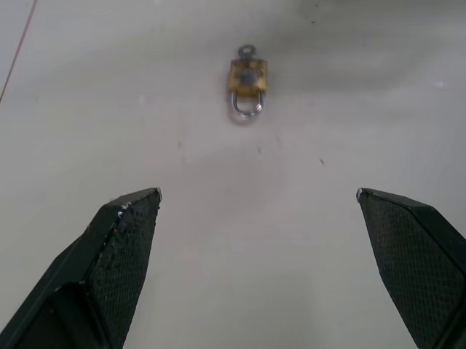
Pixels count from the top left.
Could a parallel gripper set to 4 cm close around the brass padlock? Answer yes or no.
yes
